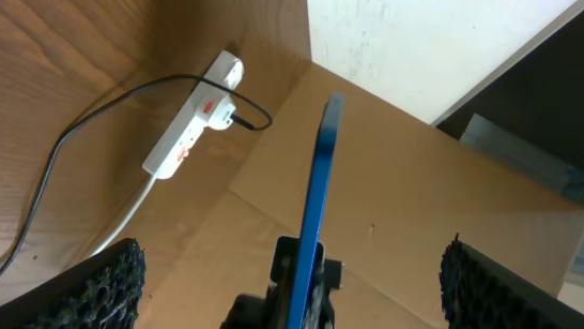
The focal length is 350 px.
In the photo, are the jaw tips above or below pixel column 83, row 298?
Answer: The jaw tips appear above pixel column 83, row 298 in the photo.
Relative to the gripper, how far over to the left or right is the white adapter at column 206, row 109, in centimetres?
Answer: 12.7 cm left to line up with the white adapter at column 206, row 109.
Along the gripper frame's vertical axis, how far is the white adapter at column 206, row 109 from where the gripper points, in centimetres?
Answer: The gripper's vertical error to the white adapter at column 206, row 109, expressed in its own frame, is 11.0 cm down.
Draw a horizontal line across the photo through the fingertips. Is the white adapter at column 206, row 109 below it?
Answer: No.
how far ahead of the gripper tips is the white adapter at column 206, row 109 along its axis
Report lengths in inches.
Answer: 15.2 in ahead.
